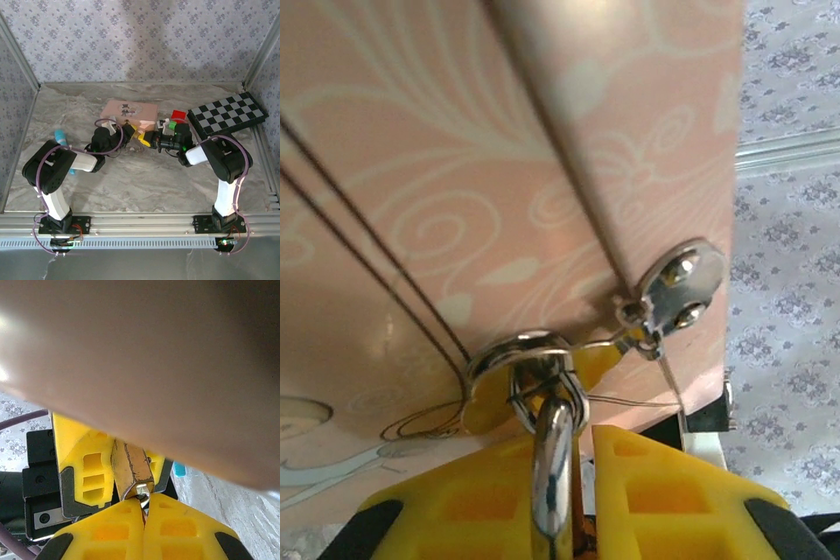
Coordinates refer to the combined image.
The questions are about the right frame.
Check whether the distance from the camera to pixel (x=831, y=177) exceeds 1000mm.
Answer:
nope
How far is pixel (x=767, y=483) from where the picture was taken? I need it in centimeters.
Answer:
~63.7cm
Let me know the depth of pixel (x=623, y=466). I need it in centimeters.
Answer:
~7.2cm
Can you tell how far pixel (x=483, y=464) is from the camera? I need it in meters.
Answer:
~0.074m
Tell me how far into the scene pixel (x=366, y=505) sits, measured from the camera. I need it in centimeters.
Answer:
~6.3cm
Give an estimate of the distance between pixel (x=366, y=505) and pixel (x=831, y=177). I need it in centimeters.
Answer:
~81.8cm
